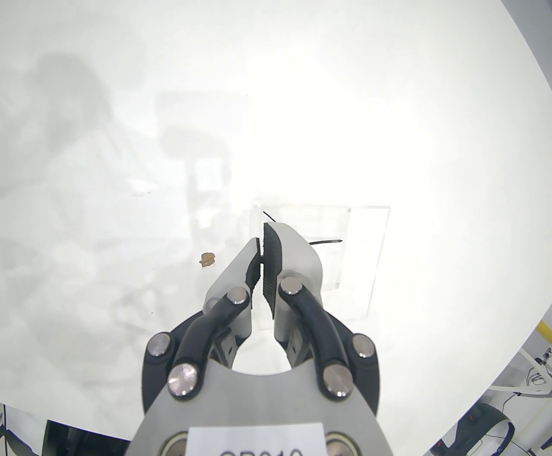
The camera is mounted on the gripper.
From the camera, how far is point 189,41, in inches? It's roughly 5.4 inches from the lens.
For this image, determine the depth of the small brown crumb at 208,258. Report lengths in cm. The small brown crumb at 208,258 sits about 18.0 centimeters away.
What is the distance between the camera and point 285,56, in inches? It's 5.9 inches away.
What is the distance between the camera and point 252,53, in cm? The depth is 14.5 centimeters.
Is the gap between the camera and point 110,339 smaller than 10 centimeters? No
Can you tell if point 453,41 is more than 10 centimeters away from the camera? Yes
